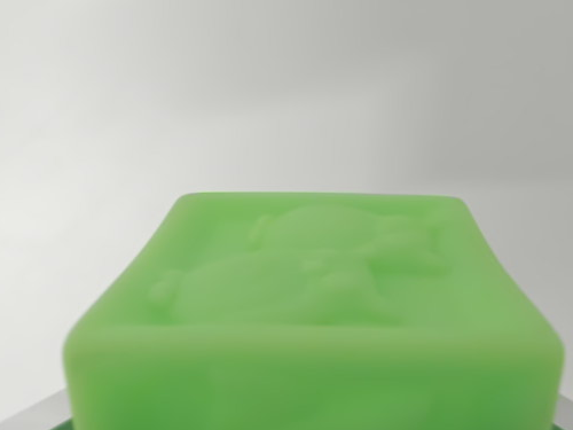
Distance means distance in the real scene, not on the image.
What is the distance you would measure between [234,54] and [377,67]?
0.046 metres

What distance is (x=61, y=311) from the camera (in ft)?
0.717

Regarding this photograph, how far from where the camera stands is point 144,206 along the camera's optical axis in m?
0.203

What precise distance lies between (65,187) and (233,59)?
0.072m

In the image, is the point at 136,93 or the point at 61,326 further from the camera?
the point at 61,326

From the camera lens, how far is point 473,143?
0.187 meters

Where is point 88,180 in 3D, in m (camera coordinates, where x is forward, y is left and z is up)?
(0.201, 0.066, 0.012)

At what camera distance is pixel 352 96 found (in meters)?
0.185

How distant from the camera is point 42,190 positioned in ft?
0.668

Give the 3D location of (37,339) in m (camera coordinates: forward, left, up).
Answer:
(0.223, 0.091, -0.046)

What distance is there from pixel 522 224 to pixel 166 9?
0.136 metres

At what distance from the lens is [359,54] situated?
0.594ft

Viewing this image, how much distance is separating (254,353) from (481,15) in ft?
0.480

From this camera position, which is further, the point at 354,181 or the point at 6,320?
the point at 6,320

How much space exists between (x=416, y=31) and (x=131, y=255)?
0.403 ft

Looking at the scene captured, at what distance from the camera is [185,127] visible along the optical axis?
0.193 m

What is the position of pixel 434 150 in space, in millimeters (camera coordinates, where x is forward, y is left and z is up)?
(189, -49, 21)

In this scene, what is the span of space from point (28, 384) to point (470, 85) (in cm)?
19.4

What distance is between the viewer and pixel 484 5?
17.3 cm

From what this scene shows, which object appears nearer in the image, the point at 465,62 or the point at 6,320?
the point at 465,62

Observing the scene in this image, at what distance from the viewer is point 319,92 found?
186 mm
